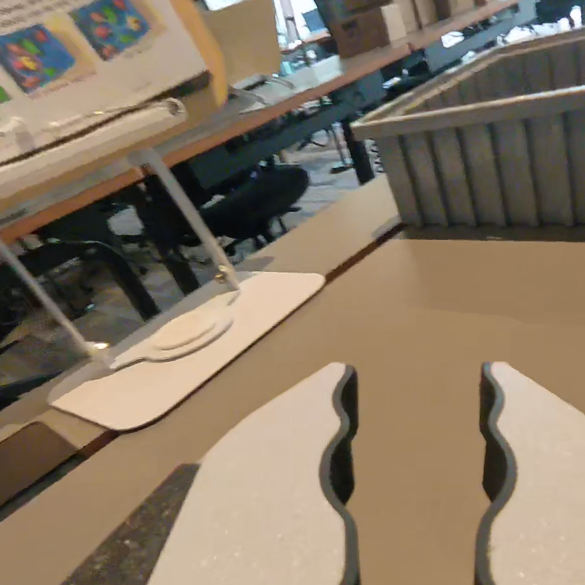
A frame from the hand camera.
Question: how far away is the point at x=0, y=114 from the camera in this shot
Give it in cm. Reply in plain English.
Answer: It's roughly 49.0 cm from the lens.

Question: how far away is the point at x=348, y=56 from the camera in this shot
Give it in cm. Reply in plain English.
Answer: It's roughly 273.8 cm from the lens.

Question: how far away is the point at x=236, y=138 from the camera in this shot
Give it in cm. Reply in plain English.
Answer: It's roughly 201.0 cm from the lens.

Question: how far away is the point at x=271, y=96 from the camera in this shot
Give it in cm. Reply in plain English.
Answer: It's roughly 211.2 cm from the lens.

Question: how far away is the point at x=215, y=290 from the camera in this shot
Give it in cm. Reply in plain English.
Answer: It's roughly 60.4 cm from the lens.

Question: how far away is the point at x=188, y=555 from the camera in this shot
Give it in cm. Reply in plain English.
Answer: It's roughly 7.5 cm from the lens.

